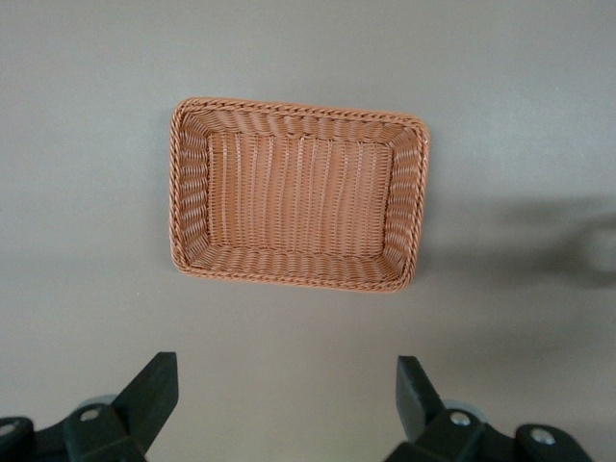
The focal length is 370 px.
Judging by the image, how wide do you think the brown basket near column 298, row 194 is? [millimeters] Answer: Maybe 242 mm.
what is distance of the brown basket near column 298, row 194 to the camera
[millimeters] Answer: About 568 mm.
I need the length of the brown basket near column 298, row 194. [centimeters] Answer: Probably 35 cm.
